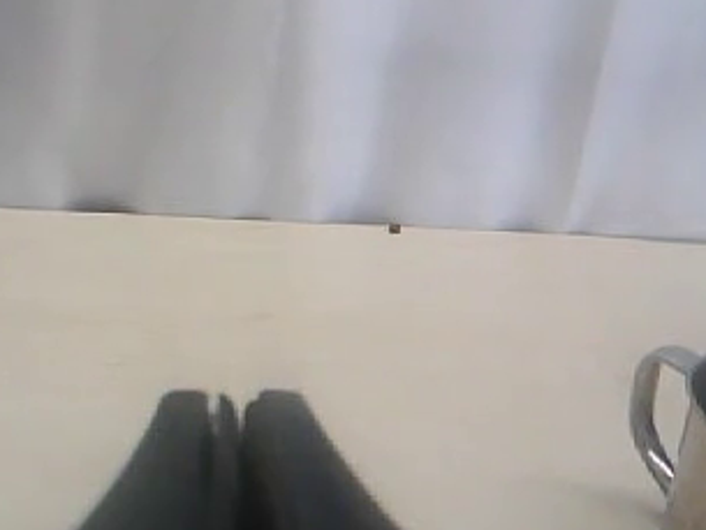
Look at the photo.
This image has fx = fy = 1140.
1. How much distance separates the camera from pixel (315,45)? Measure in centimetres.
65.2 centimetres
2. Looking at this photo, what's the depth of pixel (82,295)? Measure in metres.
0.603 metres
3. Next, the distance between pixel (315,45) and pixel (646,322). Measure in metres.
0.238 metres
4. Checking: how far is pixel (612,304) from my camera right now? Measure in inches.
25.5 inches
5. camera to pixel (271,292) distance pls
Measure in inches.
24.6 inches
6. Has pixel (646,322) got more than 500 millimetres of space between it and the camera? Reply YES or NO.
YES
